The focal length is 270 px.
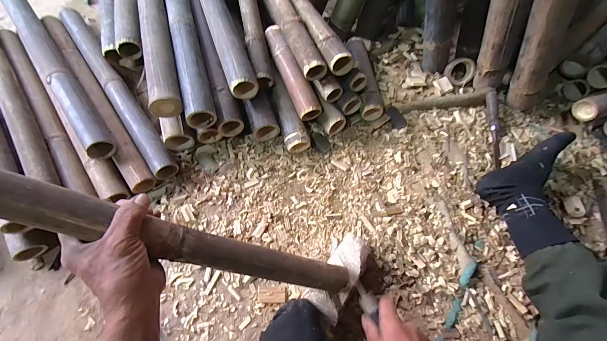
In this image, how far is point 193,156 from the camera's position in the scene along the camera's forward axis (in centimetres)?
67.7

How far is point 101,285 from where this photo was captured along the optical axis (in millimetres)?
282

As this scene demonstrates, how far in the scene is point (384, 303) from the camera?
0.44 meters

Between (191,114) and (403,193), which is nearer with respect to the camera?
(191,114)

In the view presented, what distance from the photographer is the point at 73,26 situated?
783mm

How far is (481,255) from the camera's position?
0.59 metres

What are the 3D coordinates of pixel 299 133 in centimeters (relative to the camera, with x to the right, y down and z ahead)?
(-1.0, -8.6, 64.0)

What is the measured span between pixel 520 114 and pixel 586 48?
253 millimetres

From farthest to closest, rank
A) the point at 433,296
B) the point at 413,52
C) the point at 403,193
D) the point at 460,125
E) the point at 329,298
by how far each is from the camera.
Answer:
the point at 413,52
the point at 460,125
the point at 403,193
the point at 433,296
the point at 329,298

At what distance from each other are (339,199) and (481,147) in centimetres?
39.4

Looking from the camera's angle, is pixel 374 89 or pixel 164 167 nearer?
pixel 164 167

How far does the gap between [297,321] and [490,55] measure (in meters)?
0.74

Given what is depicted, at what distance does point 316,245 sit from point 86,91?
672mm

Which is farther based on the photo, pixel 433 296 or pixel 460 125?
pixel 460 125

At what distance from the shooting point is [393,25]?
86.5cm

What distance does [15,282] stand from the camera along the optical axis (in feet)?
1.78

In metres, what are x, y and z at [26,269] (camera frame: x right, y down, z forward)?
(-0.555, 0.199, 0.551)

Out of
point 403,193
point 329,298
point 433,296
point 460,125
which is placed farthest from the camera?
point 460,125

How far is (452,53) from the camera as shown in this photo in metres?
0.82

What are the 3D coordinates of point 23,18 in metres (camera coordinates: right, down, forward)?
(-0.729, -0.397, 0.715)

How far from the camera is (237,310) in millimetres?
543

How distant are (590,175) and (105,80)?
1247 mm

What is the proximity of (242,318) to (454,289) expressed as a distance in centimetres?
42.9
